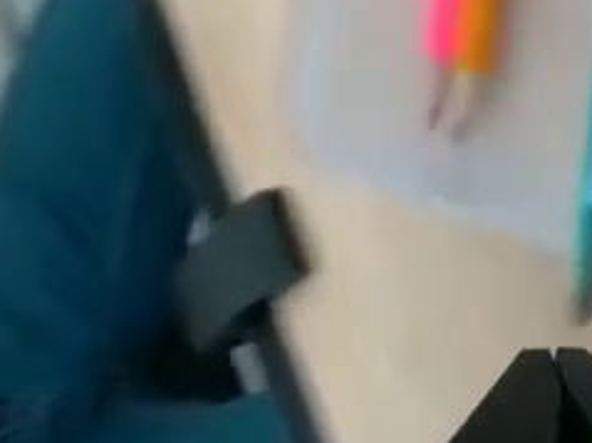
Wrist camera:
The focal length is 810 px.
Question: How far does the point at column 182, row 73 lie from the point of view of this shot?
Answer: 0.247 m

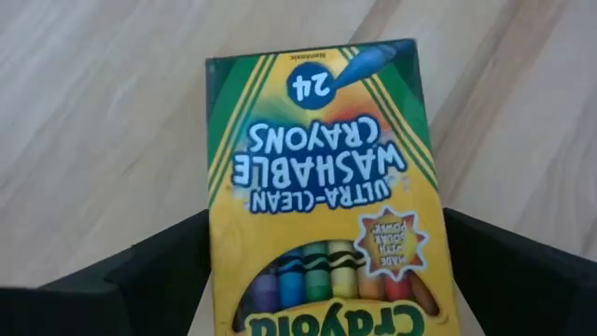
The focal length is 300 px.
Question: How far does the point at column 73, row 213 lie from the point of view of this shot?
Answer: 0.121 m

